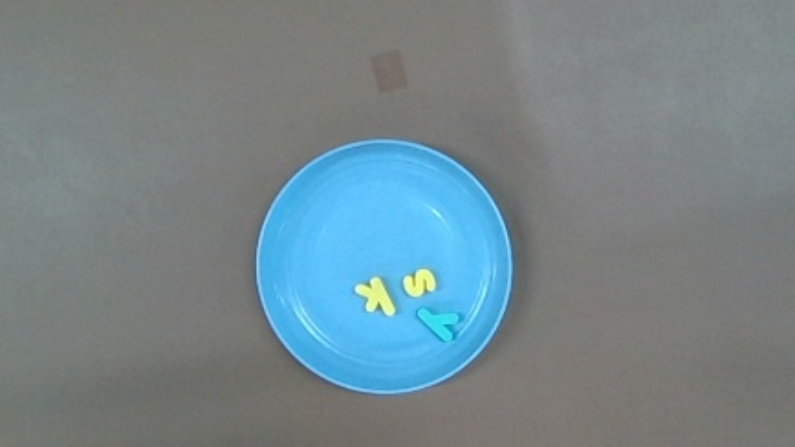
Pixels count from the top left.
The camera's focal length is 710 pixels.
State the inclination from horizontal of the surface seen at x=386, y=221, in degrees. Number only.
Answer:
1
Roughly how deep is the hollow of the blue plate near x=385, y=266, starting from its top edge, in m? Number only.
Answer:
0.016
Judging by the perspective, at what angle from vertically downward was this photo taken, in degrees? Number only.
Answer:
5
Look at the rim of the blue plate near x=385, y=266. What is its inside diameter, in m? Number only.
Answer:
0.186
